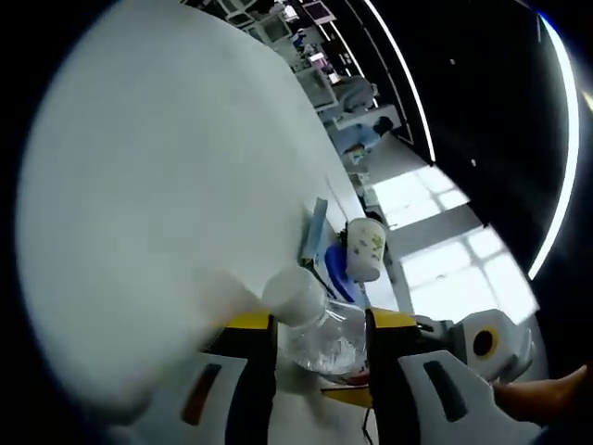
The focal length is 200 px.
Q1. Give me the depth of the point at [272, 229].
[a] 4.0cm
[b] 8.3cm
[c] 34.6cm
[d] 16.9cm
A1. d

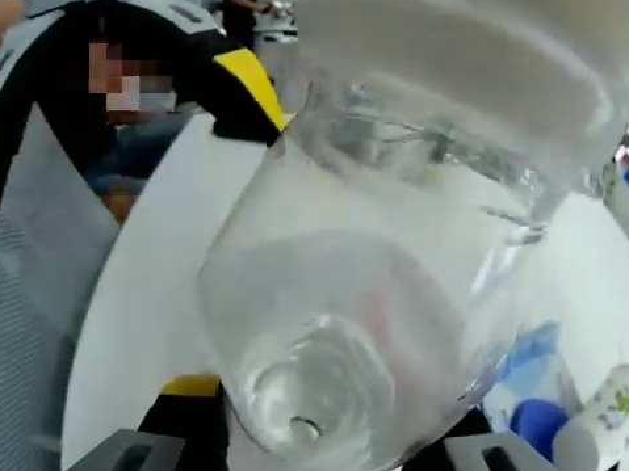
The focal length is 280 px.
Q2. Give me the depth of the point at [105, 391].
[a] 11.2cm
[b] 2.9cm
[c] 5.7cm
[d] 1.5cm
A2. a

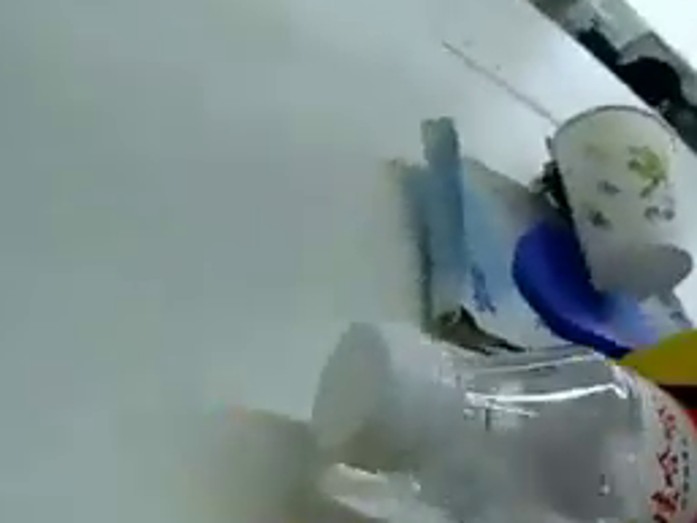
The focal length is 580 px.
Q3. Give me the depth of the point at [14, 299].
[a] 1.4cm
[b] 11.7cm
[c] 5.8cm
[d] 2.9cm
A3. b

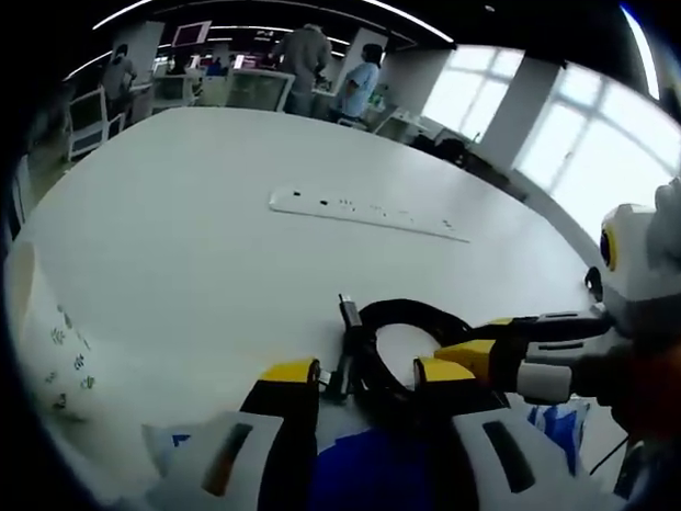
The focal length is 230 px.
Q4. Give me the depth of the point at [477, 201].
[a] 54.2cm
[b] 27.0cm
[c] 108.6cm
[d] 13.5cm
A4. a

